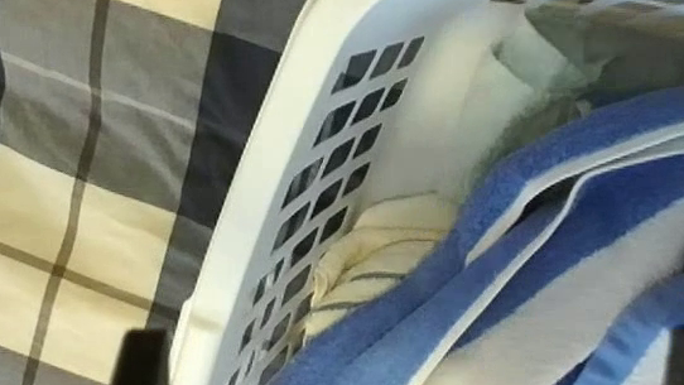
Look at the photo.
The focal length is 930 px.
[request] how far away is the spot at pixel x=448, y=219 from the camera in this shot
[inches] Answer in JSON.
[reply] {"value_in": 26.4}
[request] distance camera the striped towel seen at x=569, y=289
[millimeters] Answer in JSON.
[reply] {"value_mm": 530}
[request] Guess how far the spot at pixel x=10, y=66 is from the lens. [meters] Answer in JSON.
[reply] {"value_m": 0.675}
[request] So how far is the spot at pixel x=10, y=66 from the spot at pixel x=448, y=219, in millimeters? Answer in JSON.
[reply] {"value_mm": 341}
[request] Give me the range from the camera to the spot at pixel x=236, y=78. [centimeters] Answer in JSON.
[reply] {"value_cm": 66.1}
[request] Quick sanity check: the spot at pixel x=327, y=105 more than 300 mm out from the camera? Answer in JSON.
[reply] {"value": true}
